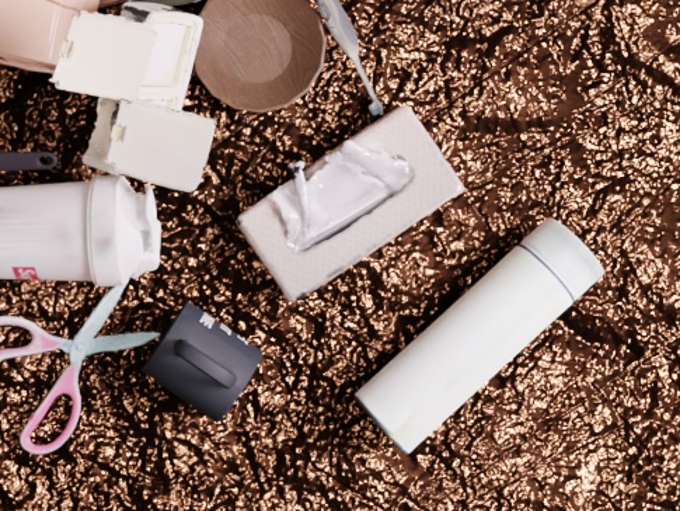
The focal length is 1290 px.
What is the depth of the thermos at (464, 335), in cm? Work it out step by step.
Opposite edges: (379, 426), (582, 240)
Actual span across the view ≈ 23.2 cm
Span in the image = √((582 − 379)² + (426 − 240)²) = 275 px
Depth = focal length × actual span ÷ span in the image = 1290 × 23.2 ÷ 275 = 108.8 cm
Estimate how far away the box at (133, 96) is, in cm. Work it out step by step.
Opposite edges: (145, 2), (145, 182)
Actual span across the view ≈ 14.4 cm
Span in the image = 182 − 2 = 180 px
Depth = focal length × actual span ÷ span in the image = 1290 × 14.4 ÷ 180 = 103.2 cm
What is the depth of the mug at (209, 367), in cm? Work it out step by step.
Opposite edges: (164, 334), (244, 388)
Actual span across the view ≈ 8.0 cm
Span in the image = √((244 − 164)² + (388 − 334)²) = 97 px
Depth = focal length × actual span ÷ span in the image = 1290 × 8.0 ÷ 97 = 106.4 cm
